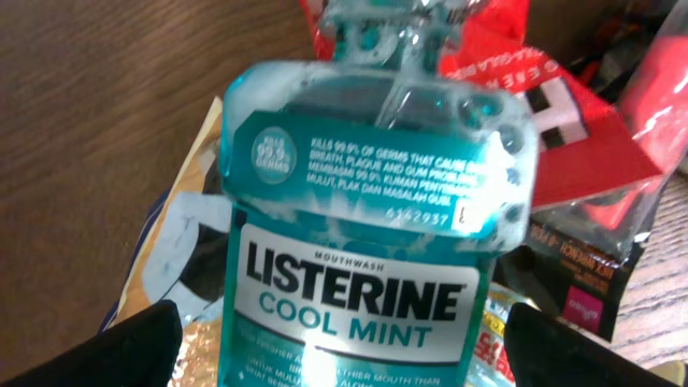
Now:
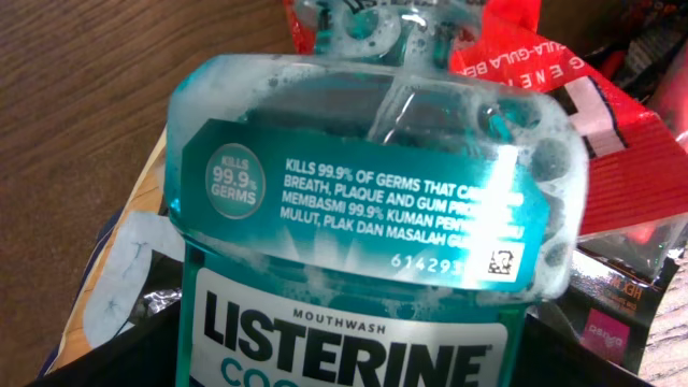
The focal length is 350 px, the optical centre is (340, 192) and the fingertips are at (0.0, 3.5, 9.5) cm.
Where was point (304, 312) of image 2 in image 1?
[323, 254]
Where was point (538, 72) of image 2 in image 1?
[518, 74]
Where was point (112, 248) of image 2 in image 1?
[164, 222]
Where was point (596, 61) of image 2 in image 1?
[575, 70]
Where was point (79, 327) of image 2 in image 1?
[138, 285]
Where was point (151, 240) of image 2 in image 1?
[197, 214]
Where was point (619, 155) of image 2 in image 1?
[583, 142]
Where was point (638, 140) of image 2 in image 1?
[598, 130]
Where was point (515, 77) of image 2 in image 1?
[499, 78]
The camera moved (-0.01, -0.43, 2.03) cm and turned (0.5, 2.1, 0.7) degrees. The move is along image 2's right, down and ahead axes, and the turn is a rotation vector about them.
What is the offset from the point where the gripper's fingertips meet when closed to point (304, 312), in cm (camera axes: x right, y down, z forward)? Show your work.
Same point in image 1: (323, 254)
Lens distortion: small
Corrected for the turn = (323, 254) rotated by (-0.5, -2.1, -0.7) degrees = (311, 258)
Parallax in y = 258 - 312 = -54 px
Pixels from centre = 258 - 192 = 66 px
Depth = (focal length × move down - pixels from centre × move ahead) / parallax = (350 × (-0.43) - 66 × 2.03) / (-54) = (-150.5 - 133.98) / (-54) = -284.48 / (-54) = 5.3 cm
Right of the camera = (x - centre x) × depth / focal length = (304 - 340) × 5.3 / 350 = -0.5 cm
Down from the camera = (y - centre y) × depth / focal length = (312 - 192) × 5.3 / 350 = 1.8 cm
Offset = (right, down, depth) - fingertips = (-0.5, 1.8, 5.3) - (0.0, 3.5, 9.5) = (-0.5, -1.7, -4.2) cm
Would closing now pinch that exact spot? no
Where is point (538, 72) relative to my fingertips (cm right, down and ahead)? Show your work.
Same point in image 1: (518, 74)
Lens distortion: small
Corrected for the turn = (518, 74) rotated by (-0.5, -2.1, -0.7) degrees = (500, 77)
Parallax in x = 500 - 538 = -38 px
Pixels from centre = 500 - 340 = 160 px
Depth = (focal length × move right - pixels from centre × move ahead) / parallax = (350 × (-0.01) - 160 × 2.03) / (-38) = (-3.5 - 324.8) / (-38) = -328.3 / (-38) = 8.6 cm
Right of the camera = (x - centre x) × depth / focal length = (538 - 340) × 8.6 / 350 = 4.9 cm
Down from the camera = (y - centre y) × depth / focal length = (72 - 192) × 8.6 / 350 = -2.9 cm
Offset = (right, down, depth) - fingertips = (4.9, -2.9, 8.6) - (0.0, 3.5, 9.5) = (4.9, -6.4, -0.9) cm
Would closing now pinch that exact spot? no
